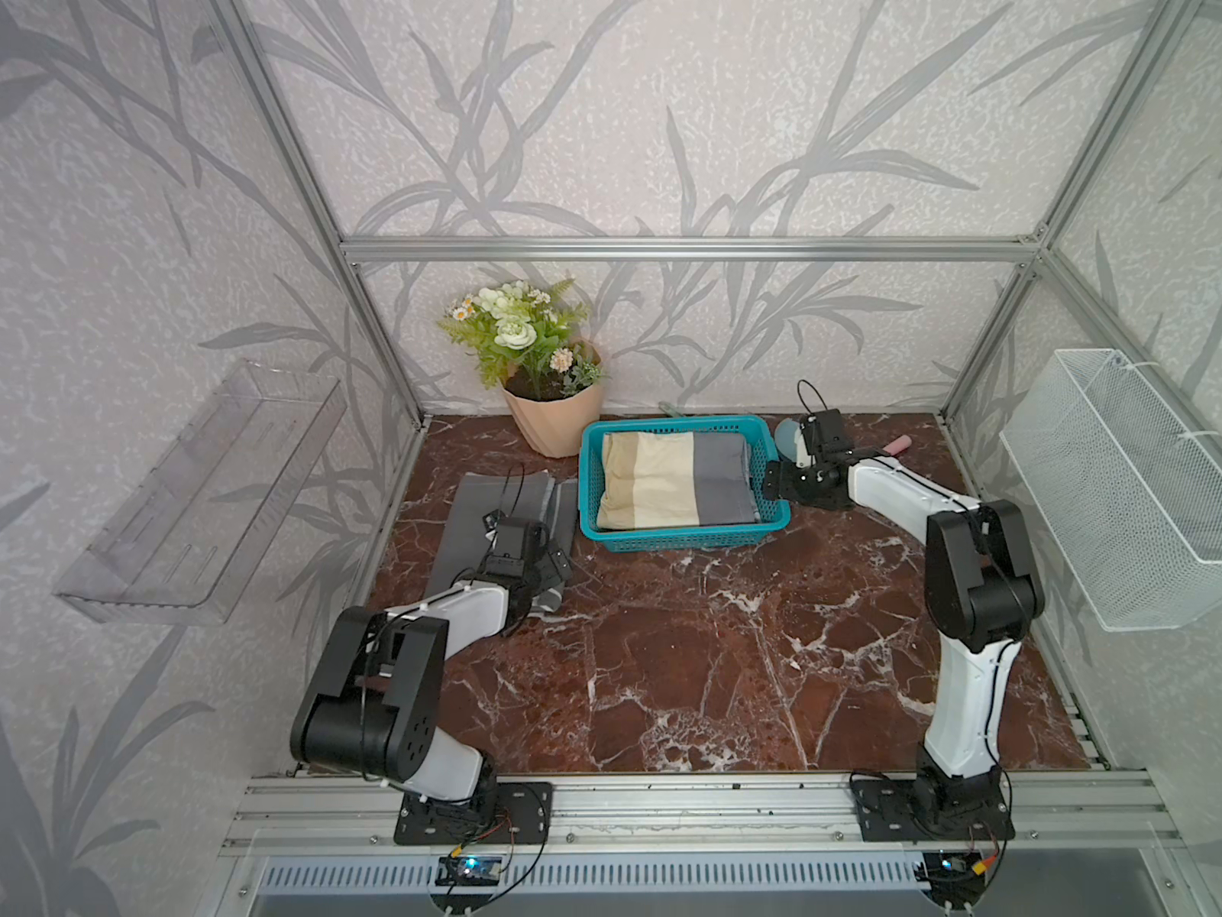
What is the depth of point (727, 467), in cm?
104.7
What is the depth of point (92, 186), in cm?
56.5
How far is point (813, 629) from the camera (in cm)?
92.2
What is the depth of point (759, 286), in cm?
105.0
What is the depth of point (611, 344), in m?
1.145
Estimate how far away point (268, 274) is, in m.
0.823
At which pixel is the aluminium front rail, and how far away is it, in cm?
(269, 818), 76.1 cm
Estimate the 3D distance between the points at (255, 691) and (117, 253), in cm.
58.1
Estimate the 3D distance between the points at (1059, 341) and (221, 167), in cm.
128.4
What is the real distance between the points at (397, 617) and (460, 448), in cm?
72.1
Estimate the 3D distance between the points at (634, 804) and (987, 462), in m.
0.935
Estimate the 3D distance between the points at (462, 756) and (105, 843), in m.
0.363
